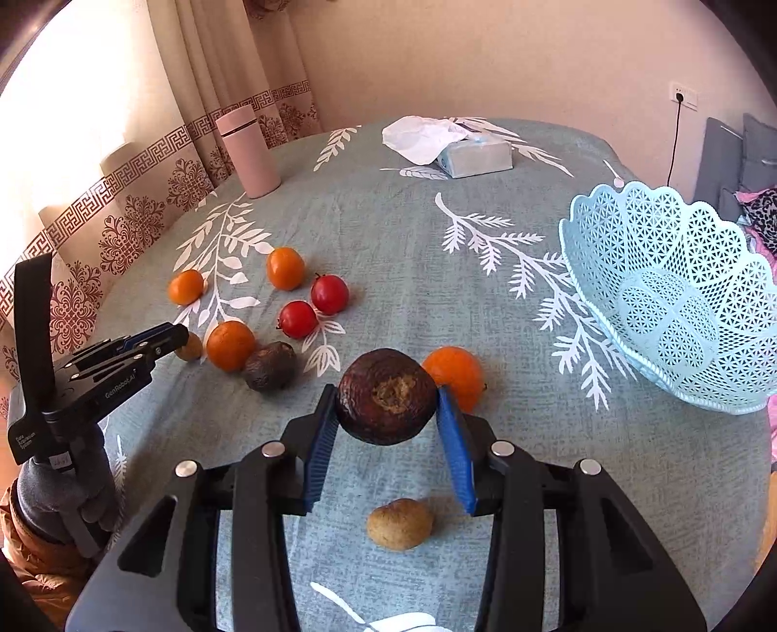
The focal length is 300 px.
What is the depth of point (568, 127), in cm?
39.6
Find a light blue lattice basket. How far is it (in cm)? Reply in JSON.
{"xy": [632, 257], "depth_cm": 19.2}
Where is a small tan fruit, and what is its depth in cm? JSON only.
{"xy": [397, 525], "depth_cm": 10.4}
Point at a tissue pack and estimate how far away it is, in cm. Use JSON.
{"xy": [476, 154], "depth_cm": 32.1}
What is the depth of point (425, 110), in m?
0.91
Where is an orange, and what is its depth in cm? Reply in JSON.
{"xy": [454, 367], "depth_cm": 14.2}
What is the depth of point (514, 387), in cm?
16.2
